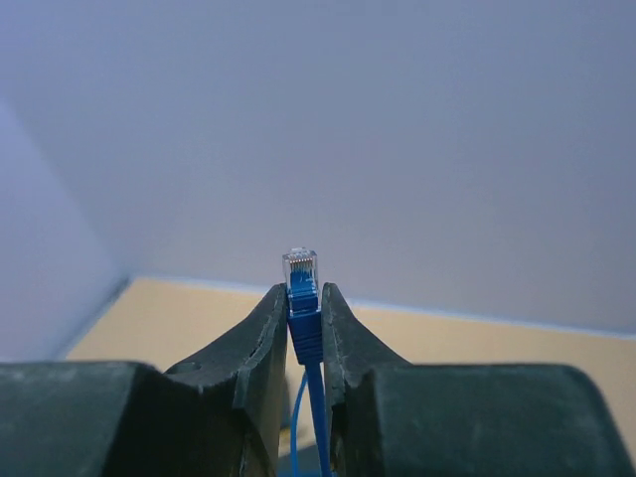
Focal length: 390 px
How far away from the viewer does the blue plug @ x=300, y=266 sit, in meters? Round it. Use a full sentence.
From the lens, the blue plug @ x=300, y=266 is about 0.14 meters away.
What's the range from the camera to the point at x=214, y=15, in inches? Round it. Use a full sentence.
The point at x=214, y=15 sits 20 inches from the camera.
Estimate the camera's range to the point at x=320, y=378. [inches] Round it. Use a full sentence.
The point at x=320, y=378 lies at roughly 6 inches from the camera.
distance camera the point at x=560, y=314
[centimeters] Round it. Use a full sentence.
The point at x=560, y=314 is at a depth of 66 centimeters.
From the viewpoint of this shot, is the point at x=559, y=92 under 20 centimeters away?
No.
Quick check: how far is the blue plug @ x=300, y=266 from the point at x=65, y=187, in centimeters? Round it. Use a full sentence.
From the blue plug @ x=300, y=266 to the point at x=65, y=187 it is 92 centimeters.
